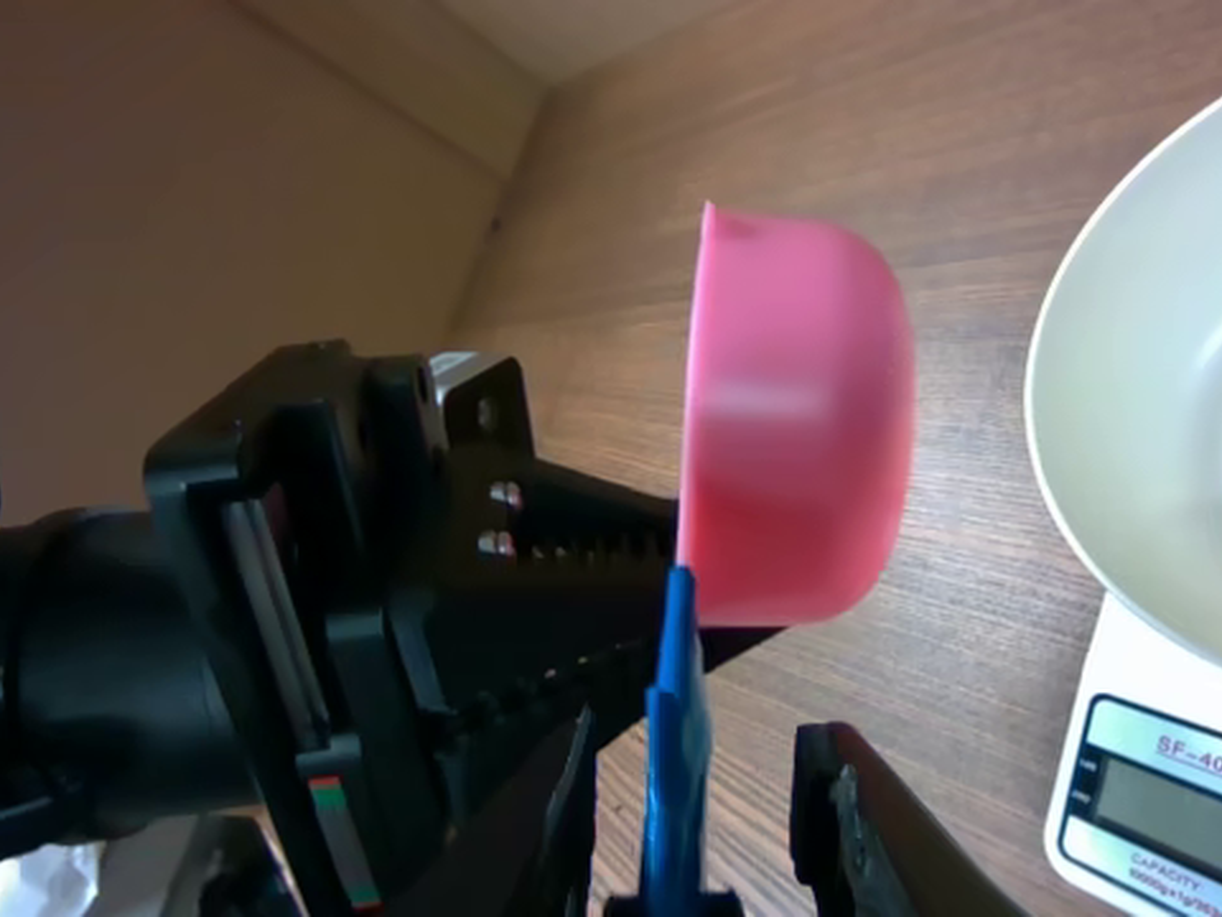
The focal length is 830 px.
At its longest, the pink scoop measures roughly 2.6 in.
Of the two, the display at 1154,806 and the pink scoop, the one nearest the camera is the pink scoop.
